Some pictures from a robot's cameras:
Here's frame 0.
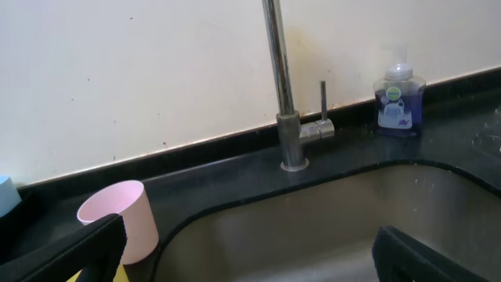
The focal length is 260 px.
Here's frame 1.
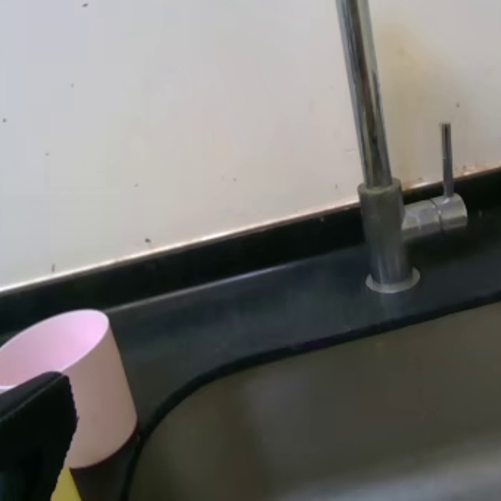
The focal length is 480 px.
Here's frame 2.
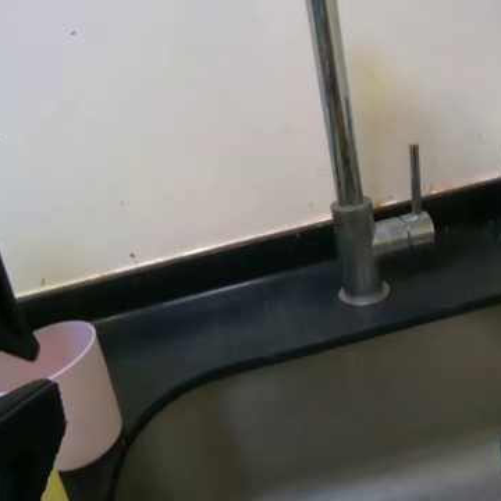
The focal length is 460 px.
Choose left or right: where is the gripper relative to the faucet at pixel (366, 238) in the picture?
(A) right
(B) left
B
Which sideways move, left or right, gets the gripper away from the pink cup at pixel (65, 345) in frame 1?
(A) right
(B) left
A
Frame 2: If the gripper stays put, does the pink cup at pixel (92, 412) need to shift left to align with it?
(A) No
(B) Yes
A
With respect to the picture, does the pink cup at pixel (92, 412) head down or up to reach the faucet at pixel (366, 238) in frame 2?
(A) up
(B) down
A
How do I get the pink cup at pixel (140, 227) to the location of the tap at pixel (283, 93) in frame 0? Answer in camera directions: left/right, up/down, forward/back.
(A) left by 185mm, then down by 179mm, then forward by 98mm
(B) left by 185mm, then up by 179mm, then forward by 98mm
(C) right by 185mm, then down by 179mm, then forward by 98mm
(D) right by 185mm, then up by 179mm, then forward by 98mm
D
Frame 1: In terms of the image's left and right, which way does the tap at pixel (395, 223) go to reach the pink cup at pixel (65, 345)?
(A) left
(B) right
A
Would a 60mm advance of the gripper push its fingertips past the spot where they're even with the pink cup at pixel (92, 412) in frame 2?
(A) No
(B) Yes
A
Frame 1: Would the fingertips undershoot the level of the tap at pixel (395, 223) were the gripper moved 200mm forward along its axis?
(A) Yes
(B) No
A
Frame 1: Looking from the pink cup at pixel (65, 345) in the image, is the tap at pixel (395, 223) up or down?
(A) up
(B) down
A
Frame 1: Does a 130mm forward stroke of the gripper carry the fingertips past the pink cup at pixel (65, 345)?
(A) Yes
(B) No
B
